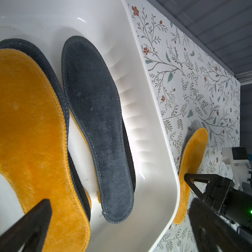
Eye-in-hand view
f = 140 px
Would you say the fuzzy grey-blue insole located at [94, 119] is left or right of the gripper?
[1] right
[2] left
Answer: 2
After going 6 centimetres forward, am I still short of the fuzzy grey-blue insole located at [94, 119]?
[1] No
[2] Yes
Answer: 2
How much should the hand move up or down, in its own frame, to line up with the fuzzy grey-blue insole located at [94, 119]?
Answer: 0.5 centimetres up
